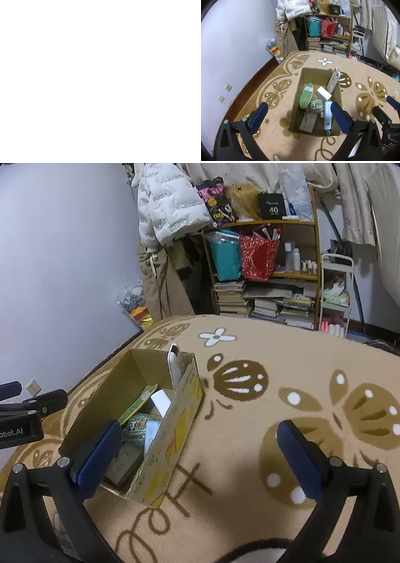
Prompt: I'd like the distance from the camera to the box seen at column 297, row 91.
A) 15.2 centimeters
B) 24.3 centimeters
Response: B

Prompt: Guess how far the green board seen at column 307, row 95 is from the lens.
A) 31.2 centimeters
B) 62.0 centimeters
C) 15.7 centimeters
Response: A

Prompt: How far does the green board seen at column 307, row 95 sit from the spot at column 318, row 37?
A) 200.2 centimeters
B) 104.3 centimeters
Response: B

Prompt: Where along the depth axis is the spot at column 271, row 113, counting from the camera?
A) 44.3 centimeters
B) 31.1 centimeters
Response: B

